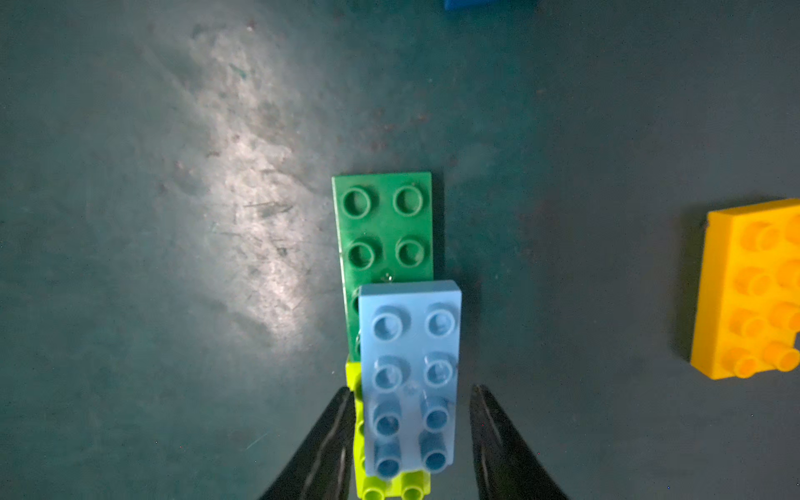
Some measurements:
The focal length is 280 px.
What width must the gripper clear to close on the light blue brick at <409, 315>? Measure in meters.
0.031
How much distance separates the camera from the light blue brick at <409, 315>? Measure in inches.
3.5
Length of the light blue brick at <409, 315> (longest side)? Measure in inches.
2.5
